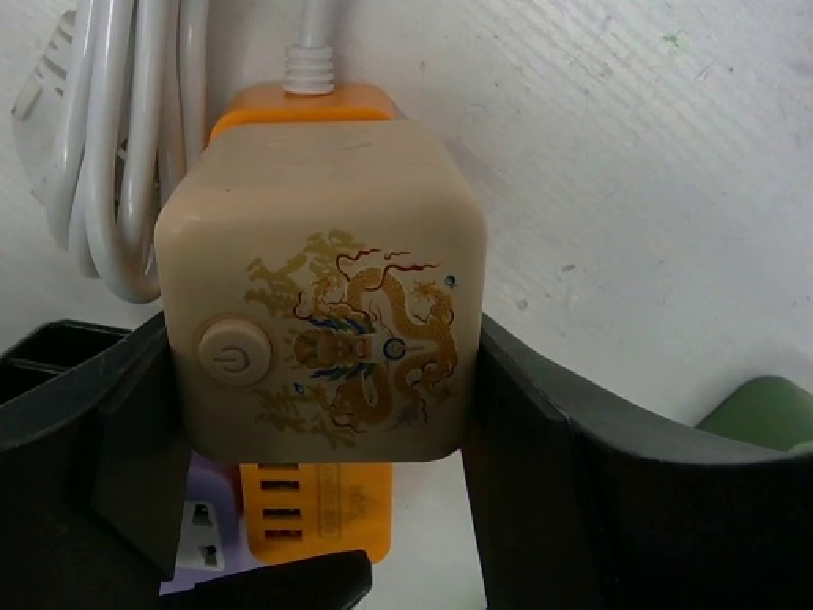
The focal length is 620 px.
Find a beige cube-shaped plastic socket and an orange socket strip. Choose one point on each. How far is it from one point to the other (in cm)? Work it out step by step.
Beige cube-shaped plastic socket: at (323, 246), depth ≈ 10.3 cm
Orange socket strip: at (306, 511), depth ≈ 19.4 cm
Difference in the image plane ≈ 8.4 cm
Depth difference = 19.4 − 10.3 = 9.1 cm
Total distance = √(difference in the image plane² + depth difference²) = √(8.4² + 9.1²) = 12.4 cm
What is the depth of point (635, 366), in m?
0.204
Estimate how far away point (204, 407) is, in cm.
11.4
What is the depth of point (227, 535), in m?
0.214
